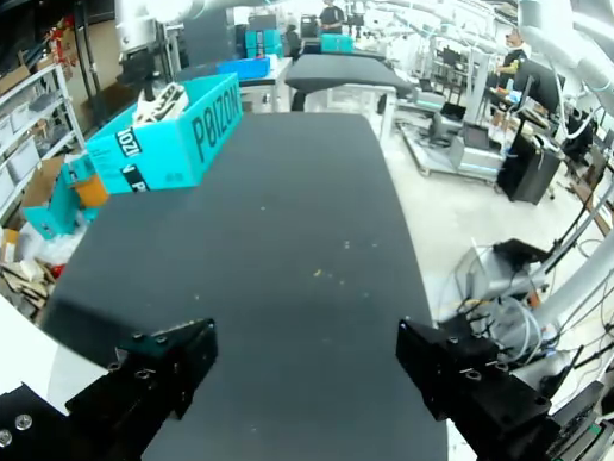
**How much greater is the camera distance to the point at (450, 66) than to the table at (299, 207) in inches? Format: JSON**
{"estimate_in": 80.4}

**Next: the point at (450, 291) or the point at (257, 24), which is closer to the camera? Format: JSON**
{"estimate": "point at (450, 291)"}

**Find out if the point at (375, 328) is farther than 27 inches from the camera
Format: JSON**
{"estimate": false}

